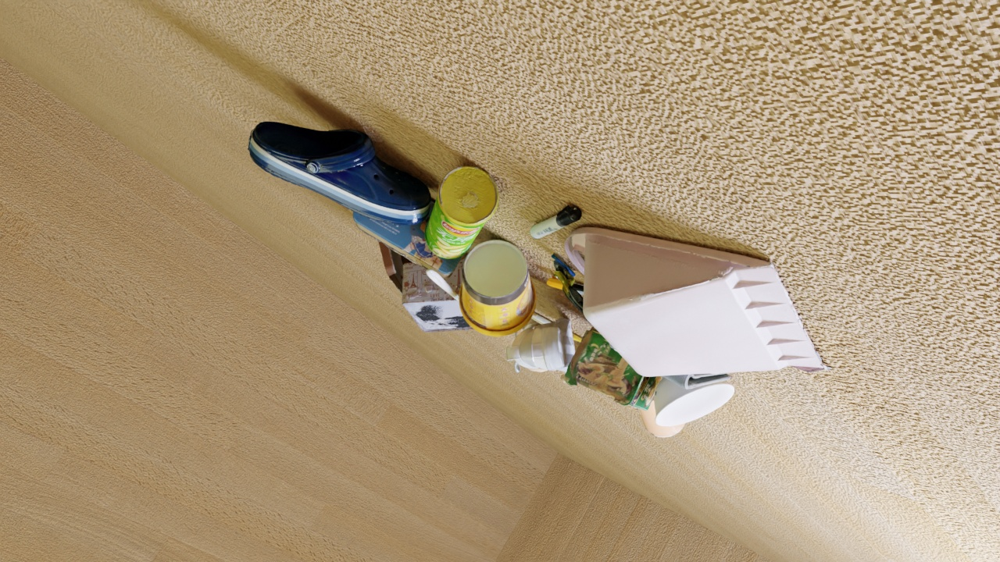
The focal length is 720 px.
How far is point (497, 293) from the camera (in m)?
0.995
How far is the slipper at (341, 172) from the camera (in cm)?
95.6
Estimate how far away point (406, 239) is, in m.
1.027
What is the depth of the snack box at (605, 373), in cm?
106.7
